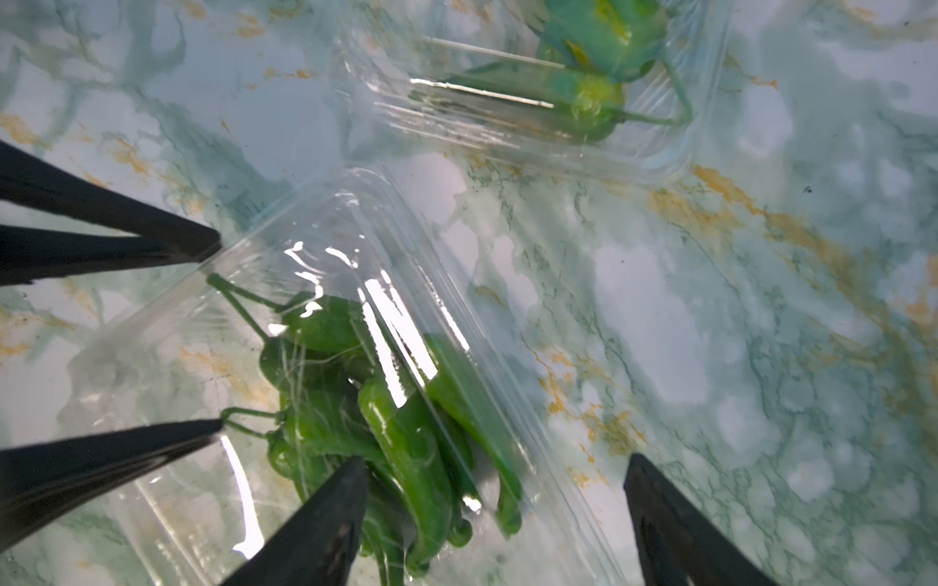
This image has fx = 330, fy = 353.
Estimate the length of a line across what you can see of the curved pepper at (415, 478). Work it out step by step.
True size ≈ 6.9 cm
Edges: (389, 390), (437, 552)
Size in the image = √((437 − 389)² + (552 − 390)²) = 169 px
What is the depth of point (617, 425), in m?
0.165
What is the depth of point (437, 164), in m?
0.169
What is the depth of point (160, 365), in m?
0.175
